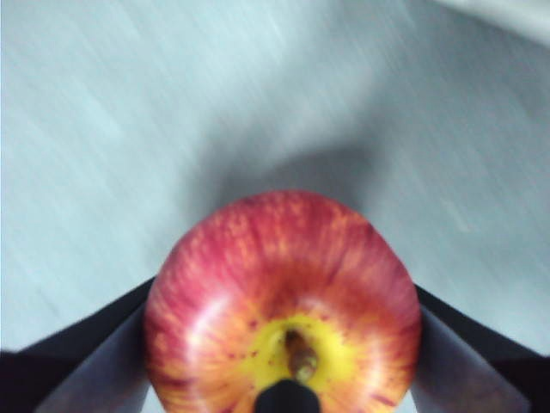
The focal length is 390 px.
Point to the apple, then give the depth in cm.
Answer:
(284,305), 8.3 cm

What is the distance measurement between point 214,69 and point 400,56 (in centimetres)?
6.7

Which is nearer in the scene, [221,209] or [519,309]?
[221,209]

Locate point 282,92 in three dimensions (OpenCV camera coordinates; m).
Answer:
(0.000, -0.041, 0.141)

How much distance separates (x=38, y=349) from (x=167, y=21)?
4.48 inches

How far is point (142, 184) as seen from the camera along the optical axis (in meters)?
0.144

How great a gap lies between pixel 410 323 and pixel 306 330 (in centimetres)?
2.6

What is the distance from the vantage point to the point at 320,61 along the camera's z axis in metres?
0.140

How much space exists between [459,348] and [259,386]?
0.045 metres

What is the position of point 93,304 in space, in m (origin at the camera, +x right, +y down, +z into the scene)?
(-0.072, 0.038, 0.148)

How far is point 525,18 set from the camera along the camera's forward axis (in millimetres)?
119

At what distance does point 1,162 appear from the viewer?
0.476 feet

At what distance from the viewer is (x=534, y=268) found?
0.470ft

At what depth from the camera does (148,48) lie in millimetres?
141

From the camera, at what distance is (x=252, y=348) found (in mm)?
83

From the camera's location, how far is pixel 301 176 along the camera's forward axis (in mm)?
143

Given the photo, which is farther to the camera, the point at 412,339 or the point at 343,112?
the point at 343,112
